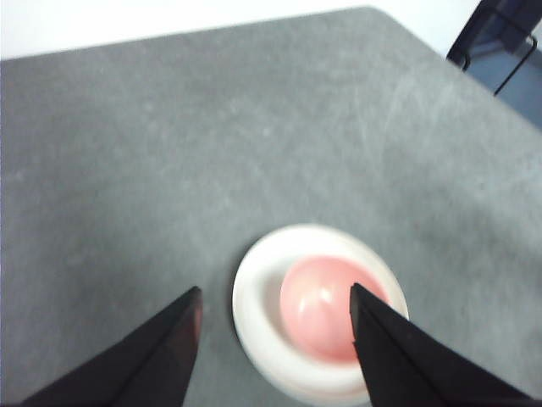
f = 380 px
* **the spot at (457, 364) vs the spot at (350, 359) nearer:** spot at (457, 364)
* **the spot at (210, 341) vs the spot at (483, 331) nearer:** spot at (210, 341)
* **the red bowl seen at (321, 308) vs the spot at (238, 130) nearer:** red bowl seen at (321, 308)
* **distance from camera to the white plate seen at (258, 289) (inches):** 17.1
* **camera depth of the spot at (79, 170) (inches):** 18.9
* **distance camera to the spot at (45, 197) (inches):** 17.6
